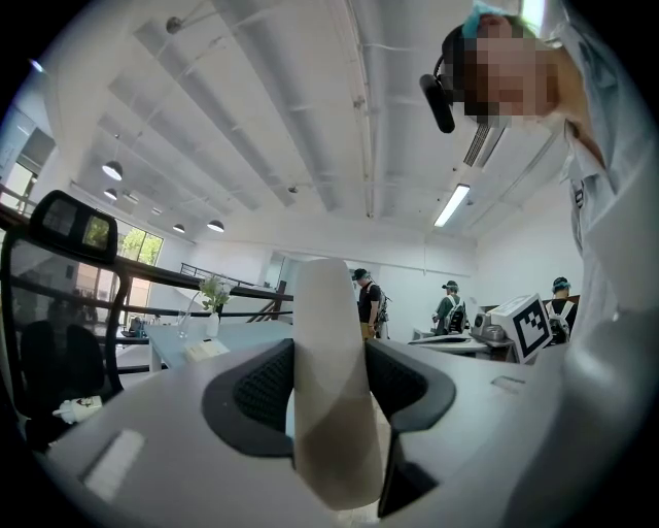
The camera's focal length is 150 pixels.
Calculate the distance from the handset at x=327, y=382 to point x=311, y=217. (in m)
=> It's about 4.58 m.
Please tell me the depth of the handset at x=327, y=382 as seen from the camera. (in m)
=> Maybe 0.08 m.
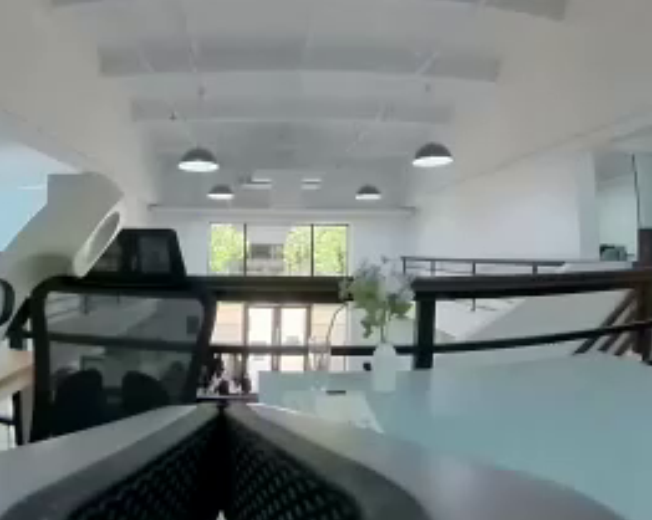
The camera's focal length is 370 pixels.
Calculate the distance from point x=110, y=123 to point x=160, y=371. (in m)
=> It's about 4.84 m.
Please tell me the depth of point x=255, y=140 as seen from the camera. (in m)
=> Maybe 5.96 m.
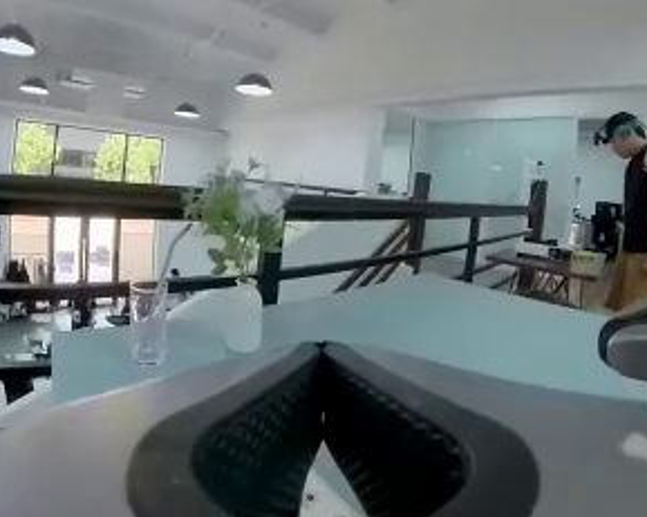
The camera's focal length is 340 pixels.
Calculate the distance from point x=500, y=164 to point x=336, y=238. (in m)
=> It's about 2.93 m.
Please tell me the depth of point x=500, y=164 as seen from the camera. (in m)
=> Maybe 4.30 m.
